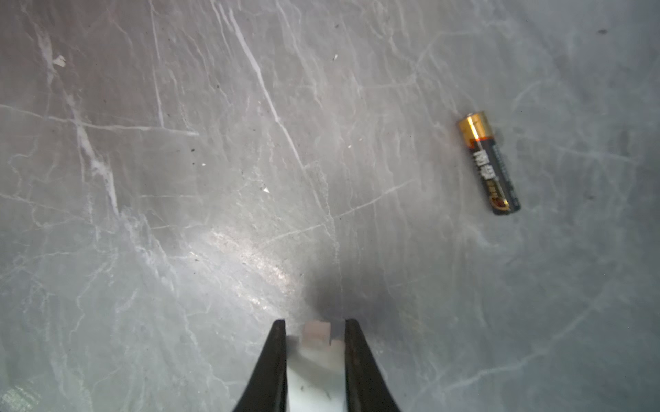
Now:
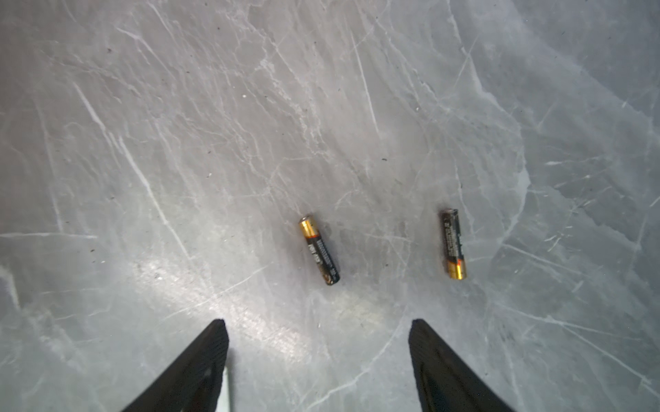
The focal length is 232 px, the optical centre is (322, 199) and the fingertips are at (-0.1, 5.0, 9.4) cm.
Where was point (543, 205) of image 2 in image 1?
out of view
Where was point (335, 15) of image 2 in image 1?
out of view
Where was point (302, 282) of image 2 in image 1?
[453, 212]
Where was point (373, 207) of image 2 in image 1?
[576, 107]
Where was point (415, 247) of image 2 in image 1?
[645, 173]
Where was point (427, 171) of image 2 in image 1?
out of view
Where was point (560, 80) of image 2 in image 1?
out of view
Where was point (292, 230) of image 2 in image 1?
[443, 136]
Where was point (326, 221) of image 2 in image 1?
[497, 125]
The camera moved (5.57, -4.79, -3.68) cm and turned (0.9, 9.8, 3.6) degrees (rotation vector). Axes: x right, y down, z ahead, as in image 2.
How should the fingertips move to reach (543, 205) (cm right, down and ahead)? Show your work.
Same point in image 1: out of view, so can't triangulate
Depth by eye ≈ 16.5 cm
Right of the camera = (x - centre x) · depth / focal length = (543 - 322) · 16.5 / 232 = 15.7 cm
Down from the camera = (y - centre y) · depth / focal length = (205 - 199) · 16.5 / 232 = 0.4 cm
Offset = (right, down, depth) - fingertips = (15.7, 0.4, 16.5) - (-0.1, 5.0, 9.4) = (15.8, -4.6, 7.1) cm
Would closing now pinch that exact spot? no
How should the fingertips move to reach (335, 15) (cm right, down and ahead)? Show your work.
Same point in image 1: out of view, so can't triangulate
Depth by eye ≈ 15.2 cm
Right of the camera ≈ 0.9 cm
Down from the camera ≈ -11.3 cm
Offset = (right, down, depth) - fingertips = (0.9, -11.3, 15.2) - (-0.1, 5.0, 9.4) = (1.0, -16.3, 5.8) cm
Would closing now pinch that exact spot? no
